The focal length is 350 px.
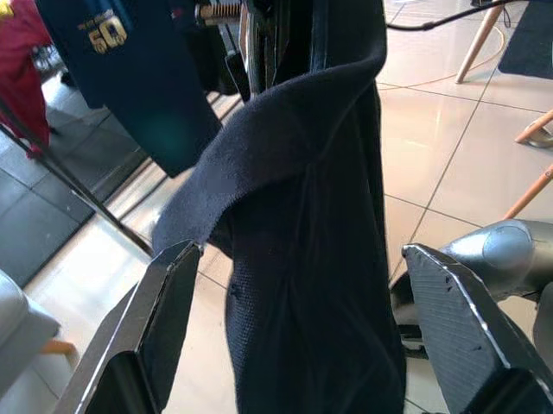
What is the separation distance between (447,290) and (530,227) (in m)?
0.400

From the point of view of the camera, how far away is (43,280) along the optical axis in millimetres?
1318

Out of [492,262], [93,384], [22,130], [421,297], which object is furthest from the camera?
[22,130]

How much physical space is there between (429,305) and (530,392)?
34 mm

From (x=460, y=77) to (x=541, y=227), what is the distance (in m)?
1.263

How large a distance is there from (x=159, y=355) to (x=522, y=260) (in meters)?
0.438

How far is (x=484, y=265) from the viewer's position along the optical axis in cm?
43.0

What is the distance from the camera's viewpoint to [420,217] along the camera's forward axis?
3.732 feet

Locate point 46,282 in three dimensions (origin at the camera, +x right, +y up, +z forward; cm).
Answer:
(-87.6, -28.7, 131.3)

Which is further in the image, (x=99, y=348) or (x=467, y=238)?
(x=467, y=238)

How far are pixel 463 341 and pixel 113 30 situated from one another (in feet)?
3.709

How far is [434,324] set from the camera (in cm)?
9.3

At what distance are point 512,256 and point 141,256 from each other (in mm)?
1177

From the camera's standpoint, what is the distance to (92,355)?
69 mm

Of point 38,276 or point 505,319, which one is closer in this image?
point 505,319

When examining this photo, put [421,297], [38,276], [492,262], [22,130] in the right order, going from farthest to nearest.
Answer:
[38,276] → [22,130] → [492,262] → [421,297]

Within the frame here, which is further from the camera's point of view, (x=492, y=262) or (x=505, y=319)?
(x=492, y=262)

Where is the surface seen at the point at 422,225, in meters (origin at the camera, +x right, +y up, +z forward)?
(0.455, -0.062, 1.122)

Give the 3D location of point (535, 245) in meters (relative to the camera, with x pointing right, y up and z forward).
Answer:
(0.284, -0.044, 0.389)

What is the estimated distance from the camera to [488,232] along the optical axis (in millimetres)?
439

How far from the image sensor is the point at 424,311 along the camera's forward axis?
0.100 metres

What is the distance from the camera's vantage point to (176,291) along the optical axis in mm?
87

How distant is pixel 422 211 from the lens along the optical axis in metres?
1.147
